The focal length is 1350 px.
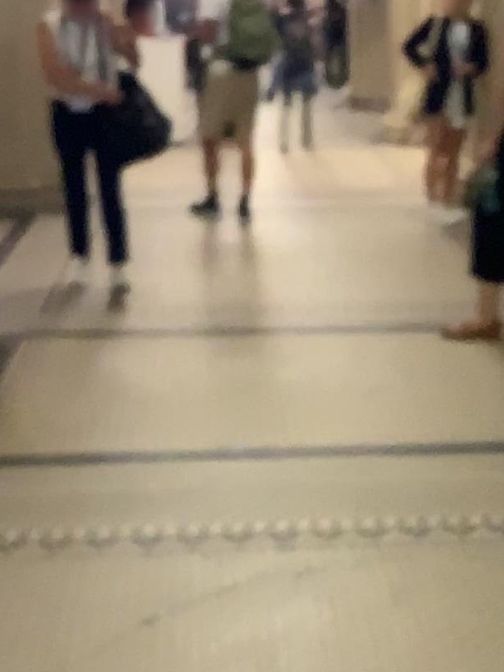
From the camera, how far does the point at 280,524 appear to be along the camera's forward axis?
3838 mm

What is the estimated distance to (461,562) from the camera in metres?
3.58

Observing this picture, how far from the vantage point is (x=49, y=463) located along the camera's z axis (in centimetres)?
437

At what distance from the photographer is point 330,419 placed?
4754 millimetres

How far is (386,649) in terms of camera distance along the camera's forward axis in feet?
10.2
